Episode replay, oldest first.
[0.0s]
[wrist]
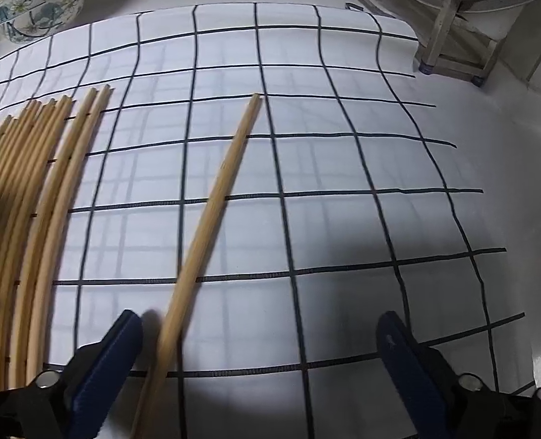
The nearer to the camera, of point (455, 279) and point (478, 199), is point (455, 279).
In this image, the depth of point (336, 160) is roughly 16.2 centimeters.
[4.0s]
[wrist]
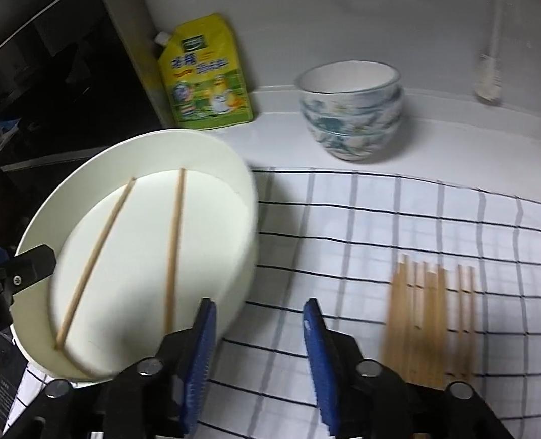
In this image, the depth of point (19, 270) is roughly 12.3 centimeters.
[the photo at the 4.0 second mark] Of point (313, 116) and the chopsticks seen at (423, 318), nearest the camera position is the chopsticks seen at (423, 318).
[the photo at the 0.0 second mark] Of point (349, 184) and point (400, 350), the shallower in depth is point (400, 350).
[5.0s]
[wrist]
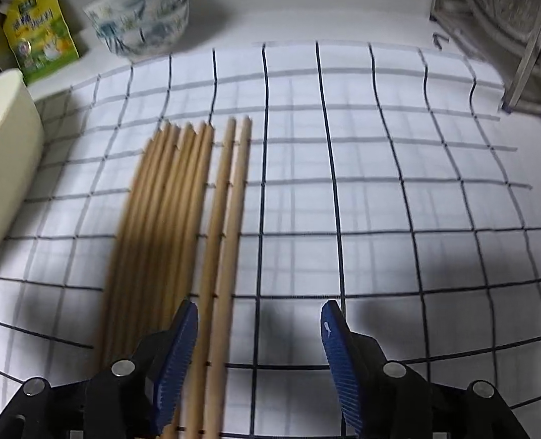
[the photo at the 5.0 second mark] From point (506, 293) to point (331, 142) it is 16.3 centimeters.
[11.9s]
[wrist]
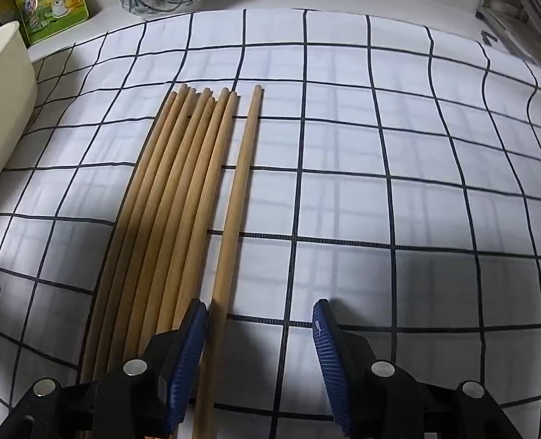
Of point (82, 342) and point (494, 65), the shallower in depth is point (82, 342).
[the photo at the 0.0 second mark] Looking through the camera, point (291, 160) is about 16.0 centimeters away.
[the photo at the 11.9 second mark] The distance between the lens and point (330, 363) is 8.9 centimeters.
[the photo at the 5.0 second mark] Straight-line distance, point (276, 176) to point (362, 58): 13.7 centimeters.
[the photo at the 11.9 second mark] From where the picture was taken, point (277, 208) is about 15.2 centimeters away.
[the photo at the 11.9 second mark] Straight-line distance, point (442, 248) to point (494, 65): 16.3 centimeters.
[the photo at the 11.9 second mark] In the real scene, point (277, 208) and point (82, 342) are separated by 11.9 centimeters, point to point.
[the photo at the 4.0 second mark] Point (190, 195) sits 34.9 centimeters from the camera.
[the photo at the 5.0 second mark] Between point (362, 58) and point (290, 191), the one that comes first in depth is point (290, 191).
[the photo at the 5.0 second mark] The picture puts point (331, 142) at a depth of 22.4 centimeters.
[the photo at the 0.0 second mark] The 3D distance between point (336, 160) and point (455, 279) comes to 8.7 centimeters.
